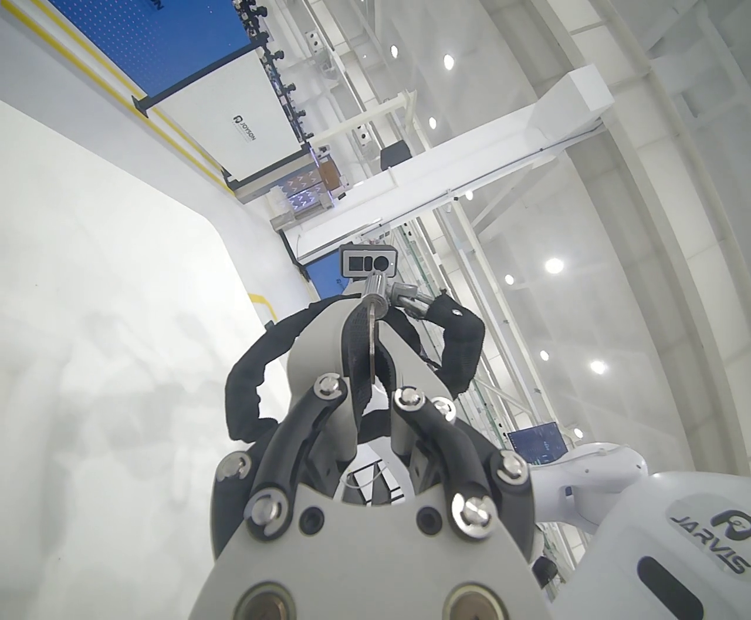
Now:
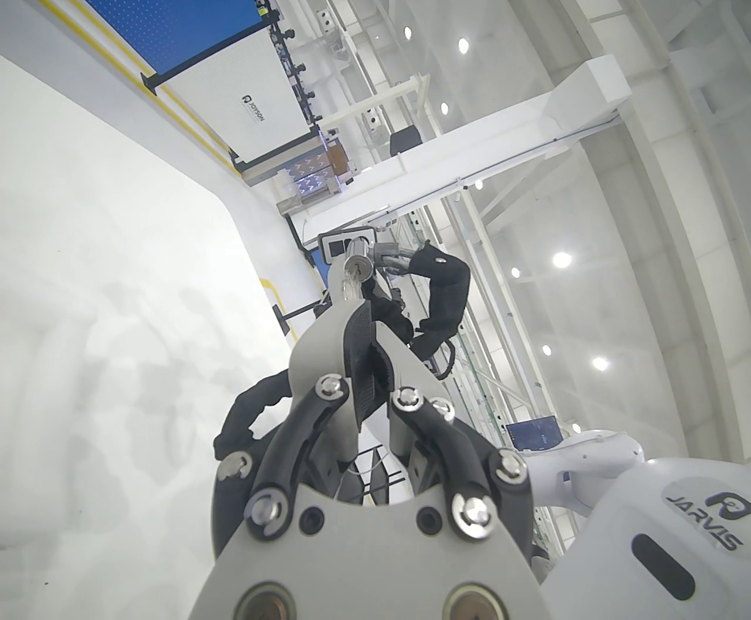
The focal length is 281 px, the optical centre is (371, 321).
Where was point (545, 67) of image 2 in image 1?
[529, 80]
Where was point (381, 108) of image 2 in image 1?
[370, 124]
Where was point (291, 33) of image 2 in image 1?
[280, 54]
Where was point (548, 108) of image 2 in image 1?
[533, 120]
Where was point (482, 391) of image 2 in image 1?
[482, 400]
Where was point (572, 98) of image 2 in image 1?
[556, 109]
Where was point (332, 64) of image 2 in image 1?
[322, 83]
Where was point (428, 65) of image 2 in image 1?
[415, 81]
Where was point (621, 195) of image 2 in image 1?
[608, 200]
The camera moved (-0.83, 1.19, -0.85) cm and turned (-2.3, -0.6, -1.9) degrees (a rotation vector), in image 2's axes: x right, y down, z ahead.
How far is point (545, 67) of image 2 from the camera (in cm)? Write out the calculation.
Match in image 1: (529, 80)
Lens distortion: too large to triangulate
Depth ≈ 325.2 cm
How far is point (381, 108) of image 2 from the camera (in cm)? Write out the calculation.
Match in image 1: (370, 124)
Lens distortion: too large to triangulate
Depth ≈ 467.8 cm
